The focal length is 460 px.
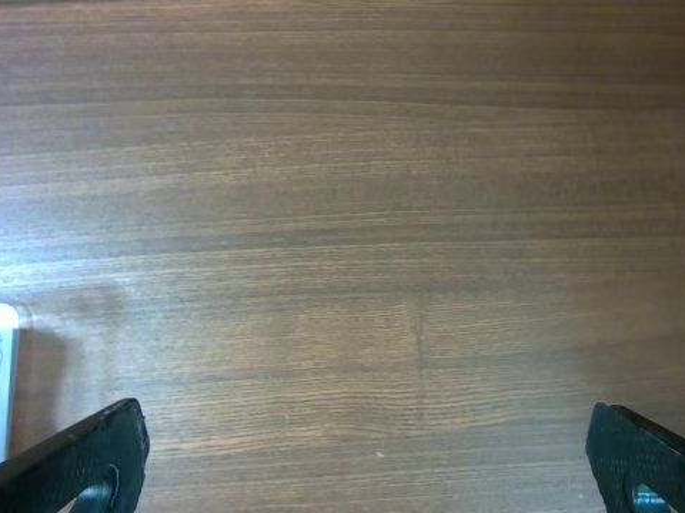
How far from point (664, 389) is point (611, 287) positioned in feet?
0.293

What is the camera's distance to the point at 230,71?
0.406 meters

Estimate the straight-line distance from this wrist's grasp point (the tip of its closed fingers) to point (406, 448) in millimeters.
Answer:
272

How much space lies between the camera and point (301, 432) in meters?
0.345

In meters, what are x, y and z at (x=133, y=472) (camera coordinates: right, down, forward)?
(-0.040, 0.042, 0.092)

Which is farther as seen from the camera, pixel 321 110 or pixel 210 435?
pixel 321 110

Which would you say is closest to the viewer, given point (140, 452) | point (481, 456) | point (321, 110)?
point (140, 452)

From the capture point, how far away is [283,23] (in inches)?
16.35

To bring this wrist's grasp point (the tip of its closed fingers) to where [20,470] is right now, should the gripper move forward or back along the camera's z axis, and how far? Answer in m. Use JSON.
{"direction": "back", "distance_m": 0.028}

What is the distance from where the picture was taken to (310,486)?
338 mm

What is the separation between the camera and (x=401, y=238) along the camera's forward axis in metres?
0.374

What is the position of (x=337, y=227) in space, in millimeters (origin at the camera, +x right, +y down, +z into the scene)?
(-3, -24, 376)

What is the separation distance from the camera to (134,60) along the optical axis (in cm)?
40.9

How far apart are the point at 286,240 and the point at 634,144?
0.315 meters

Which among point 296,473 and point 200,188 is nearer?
point 296,473

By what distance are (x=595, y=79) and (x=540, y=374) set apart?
0.270 m

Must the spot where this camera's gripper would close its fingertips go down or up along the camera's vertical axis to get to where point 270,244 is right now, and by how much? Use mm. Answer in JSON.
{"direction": "up", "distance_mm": 44}

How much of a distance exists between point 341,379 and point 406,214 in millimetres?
141

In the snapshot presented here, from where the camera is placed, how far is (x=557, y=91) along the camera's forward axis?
1.308 ft

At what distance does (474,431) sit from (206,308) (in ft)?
0.738

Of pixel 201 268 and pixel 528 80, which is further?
pixel 528 80

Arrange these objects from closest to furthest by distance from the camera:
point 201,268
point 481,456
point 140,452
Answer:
1. point 140,452
2. point 481,456
3. point 201,268

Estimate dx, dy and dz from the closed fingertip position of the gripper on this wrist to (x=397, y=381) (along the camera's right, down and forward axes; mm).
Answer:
(35, 61, 257)

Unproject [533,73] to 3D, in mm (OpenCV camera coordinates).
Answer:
(172, -166, 403)

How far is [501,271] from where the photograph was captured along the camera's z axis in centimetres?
36.7

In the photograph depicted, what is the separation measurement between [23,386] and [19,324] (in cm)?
4.7

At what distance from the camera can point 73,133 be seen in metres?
0.397
